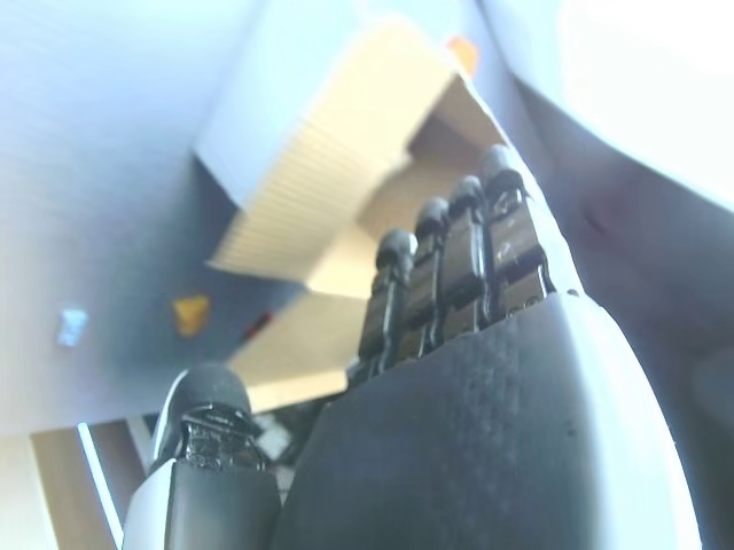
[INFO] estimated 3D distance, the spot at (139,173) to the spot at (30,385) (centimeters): 24
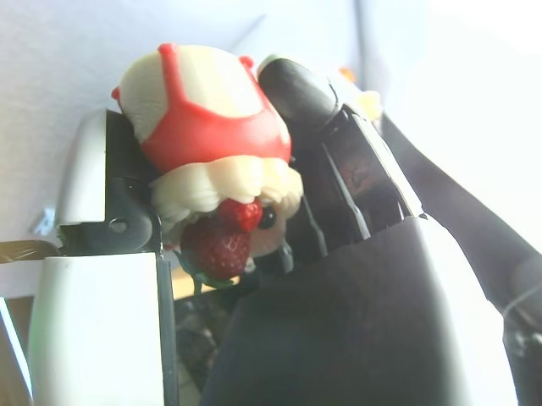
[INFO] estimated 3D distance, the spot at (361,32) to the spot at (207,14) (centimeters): 25
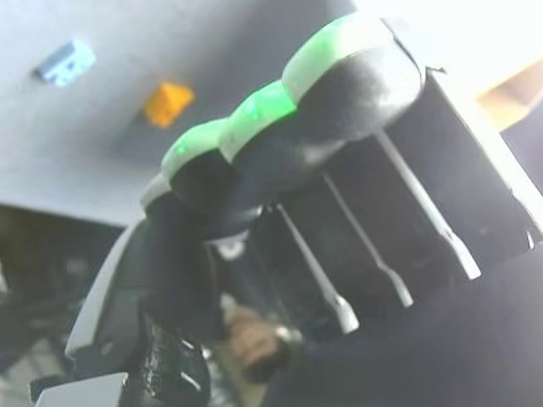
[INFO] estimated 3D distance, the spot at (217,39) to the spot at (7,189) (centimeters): 23
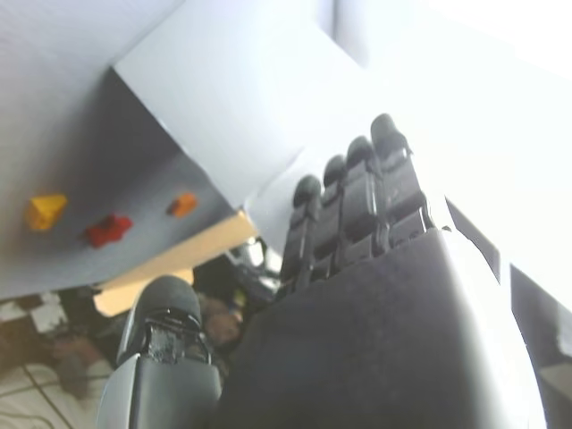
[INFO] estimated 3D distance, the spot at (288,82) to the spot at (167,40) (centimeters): 11
